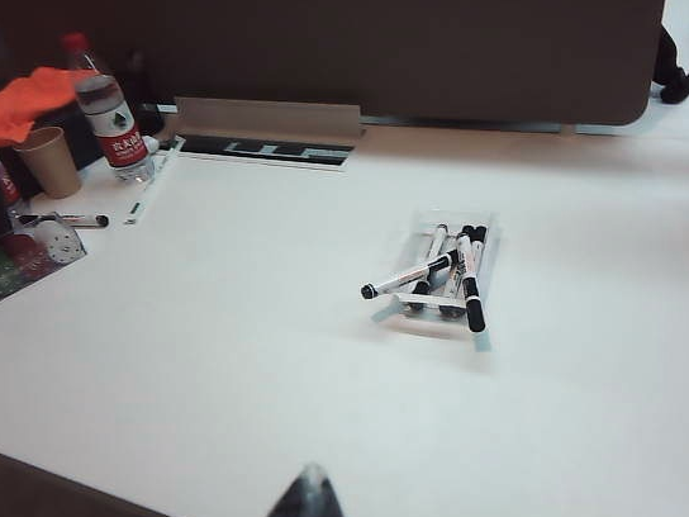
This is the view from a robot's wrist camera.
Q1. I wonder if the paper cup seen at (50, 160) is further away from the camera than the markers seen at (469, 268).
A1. yes

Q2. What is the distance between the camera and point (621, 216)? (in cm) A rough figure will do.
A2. 69 centimetres

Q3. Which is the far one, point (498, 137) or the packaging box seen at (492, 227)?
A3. point (498, 137)

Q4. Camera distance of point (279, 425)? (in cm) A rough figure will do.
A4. 53 centimetres

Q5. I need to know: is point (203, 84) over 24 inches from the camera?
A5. yes

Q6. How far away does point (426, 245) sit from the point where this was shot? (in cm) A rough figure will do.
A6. 71 centimetres

